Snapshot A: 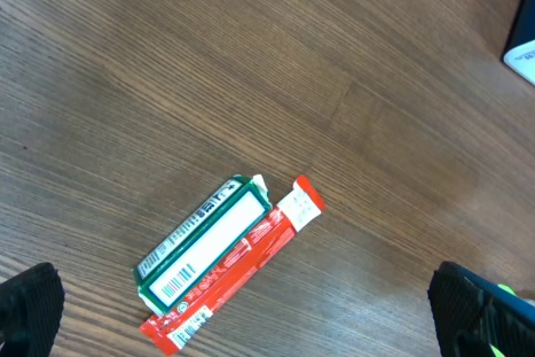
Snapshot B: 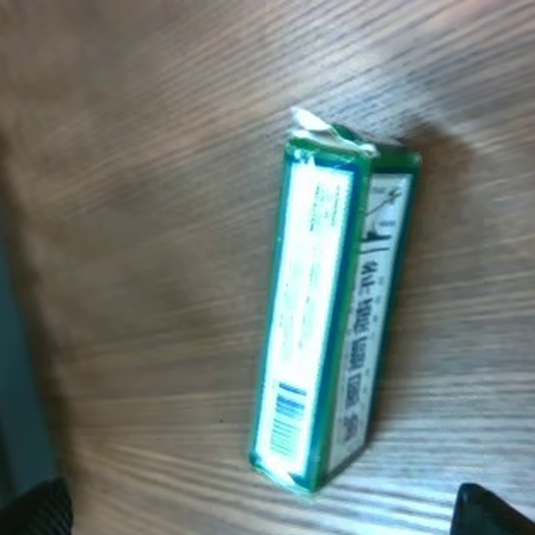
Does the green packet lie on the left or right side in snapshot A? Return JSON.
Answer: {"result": "left"}
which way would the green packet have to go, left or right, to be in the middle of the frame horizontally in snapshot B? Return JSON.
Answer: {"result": "left"}
